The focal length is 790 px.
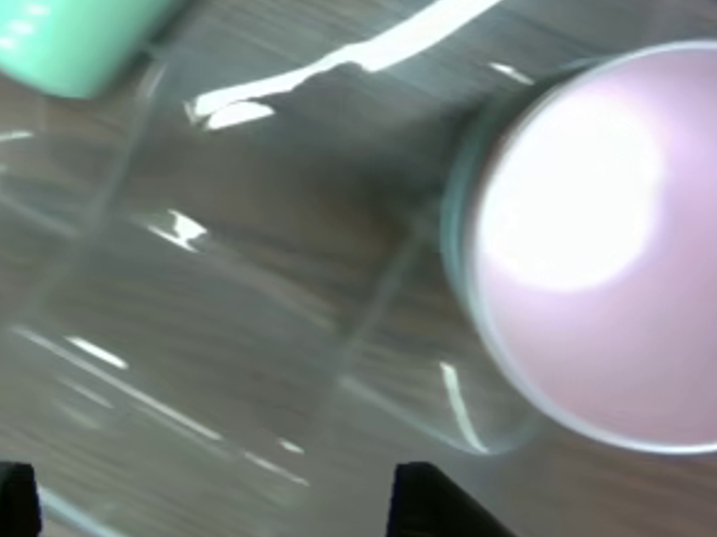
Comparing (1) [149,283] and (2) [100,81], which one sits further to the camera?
(1) [149,283]

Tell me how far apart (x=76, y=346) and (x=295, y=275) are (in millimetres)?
88

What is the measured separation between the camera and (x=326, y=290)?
0.291m

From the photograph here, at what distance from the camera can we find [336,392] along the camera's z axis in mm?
300

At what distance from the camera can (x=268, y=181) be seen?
28.1 cm

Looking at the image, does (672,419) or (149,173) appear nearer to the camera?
(672,419)

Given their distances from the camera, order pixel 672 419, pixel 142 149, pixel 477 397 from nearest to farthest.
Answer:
pixel 672 419, pixel 142 149, pixel 477 397

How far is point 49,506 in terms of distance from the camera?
304mm

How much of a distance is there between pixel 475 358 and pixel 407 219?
0.185ft

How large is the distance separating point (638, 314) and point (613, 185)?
0.040 m

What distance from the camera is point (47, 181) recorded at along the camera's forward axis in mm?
276

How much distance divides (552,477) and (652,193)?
0.396 feet

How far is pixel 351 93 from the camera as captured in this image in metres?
0.276

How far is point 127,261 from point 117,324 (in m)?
0.025

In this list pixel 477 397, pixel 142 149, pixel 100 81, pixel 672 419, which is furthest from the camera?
pixel 477 397

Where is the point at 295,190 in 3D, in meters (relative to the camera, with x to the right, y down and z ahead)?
(-0.023, -0.028, 0.283)

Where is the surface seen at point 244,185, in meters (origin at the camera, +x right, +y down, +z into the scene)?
(-0.041, -0.030, 0.281)

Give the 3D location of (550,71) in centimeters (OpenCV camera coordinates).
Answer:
(6.3, -6.7, 28.0)

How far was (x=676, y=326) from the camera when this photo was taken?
0.218 m

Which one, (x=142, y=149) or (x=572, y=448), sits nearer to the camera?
(x=142, y=149)

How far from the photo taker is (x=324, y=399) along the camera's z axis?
300mm

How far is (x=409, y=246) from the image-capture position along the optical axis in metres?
0.289

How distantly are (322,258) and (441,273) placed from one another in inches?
1.66
